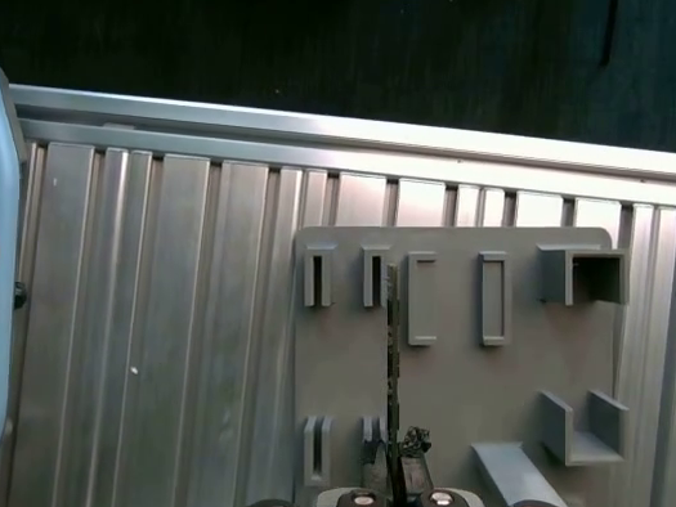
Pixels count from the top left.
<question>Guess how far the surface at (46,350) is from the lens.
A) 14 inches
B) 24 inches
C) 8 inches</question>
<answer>A)</answer>
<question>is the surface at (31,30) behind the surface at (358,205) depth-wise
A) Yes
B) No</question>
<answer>A)</answer>
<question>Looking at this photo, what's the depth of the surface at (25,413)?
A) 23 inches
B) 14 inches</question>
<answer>B)</answer>
